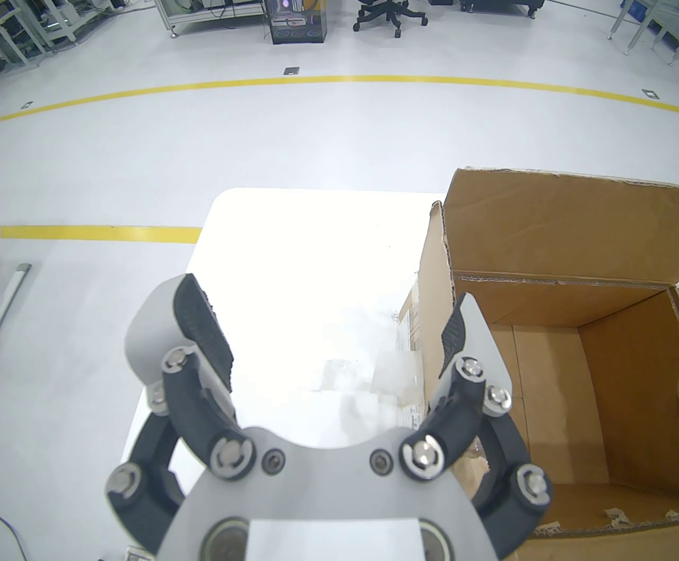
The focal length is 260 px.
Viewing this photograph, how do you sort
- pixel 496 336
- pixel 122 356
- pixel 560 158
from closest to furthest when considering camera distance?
1. pixel 496 336
2. pixel 122 356
3. pixel 560 158

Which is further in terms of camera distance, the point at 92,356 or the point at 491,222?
the point at 92,356

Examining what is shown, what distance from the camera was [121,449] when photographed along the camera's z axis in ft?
3.015

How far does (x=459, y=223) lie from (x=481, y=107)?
2.080 m

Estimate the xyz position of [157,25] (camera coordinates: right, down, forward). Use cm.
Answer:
(-197.7, -295.4, 259.5)

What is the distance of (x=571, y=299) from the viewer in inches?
11.78

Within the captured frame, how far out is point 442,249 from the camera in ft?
0.596

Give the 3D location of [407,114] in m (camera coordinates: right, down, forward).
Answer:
(0.515, -1.125, 1.647)

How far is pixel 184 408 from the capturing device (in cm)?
7.0

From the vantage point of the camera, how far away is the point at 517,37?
2.124 m

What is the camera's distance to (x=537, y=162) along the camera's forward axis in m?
1.429

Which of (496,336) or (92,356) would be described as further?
(92,356)

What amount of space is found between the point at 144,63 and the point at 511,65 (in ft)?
10.680

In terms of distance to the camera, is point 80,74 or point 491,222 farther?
point 80,74

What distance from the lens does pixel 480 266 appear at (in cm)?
25.0

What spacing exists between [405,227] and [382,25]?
2.936 m

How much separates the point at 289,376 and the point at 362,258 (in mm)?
244

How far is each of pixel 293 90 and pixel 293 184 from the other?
964 mm

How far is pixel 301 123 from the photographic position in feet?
5.421

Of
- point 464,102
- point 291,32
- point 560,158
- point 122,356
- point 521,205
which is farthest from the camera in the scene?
point 291,32

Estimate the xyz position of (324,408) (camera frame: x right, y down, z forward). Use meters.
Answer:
(-0.009, 0.186, 0.376)

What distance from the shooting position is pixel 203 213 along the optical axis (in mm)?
1373

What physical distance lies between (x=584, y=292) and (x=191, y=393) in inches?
15.71
